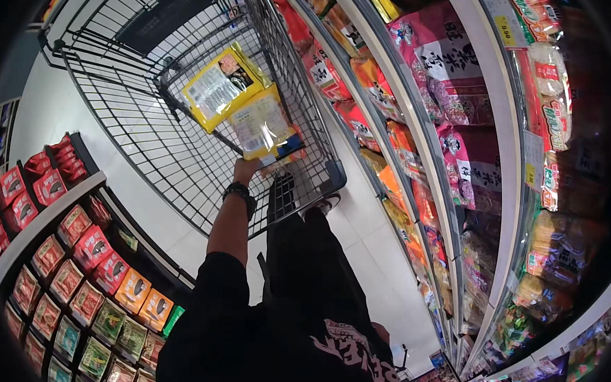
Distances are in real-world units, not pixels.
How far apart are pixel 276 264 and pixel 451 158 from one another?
0.51m

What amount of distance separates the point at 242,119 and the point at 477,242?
33.68 inches

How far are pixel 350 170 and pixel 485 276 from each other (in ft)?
3.11

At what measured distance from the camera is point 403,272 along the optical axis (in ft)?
5.74

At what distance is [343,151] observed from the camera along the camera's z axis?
3.934 ft

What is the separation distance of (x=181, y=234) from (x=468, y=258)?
1.80m

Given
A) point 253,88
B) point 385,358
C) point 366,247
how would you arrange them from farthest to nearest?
point 366,247, point 253,88, point 385,358

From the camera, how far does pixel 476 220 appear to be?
0.52 meters

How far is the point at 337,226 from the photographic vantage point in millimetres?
1327

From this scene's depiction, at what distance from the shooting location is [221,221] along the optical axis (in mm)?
364

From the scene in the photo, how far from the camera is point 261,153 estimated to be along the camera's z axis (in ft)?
2.09

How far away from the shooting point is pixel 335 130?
109.7 centimetres

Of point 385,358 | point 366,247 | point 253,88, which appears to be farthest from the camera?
point 366,247

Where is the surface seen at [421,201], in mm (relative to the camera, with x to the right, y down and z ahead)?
(459, 41, 769)

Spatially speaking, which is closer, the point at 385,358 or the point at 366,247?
the point at 385,358

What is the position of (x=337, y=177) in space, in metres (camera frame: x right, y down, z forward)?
(0.069, -0.031, 0.471)

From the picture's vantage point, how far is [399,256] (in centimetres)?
163.9

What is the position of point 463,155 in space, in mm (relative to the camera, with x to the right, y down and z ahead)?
(343, -78, 376)

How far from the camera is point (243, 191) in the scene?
1.581ft

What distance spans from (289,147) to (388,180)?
459 mm

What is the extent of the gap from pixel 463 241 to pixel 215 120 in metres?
0.91
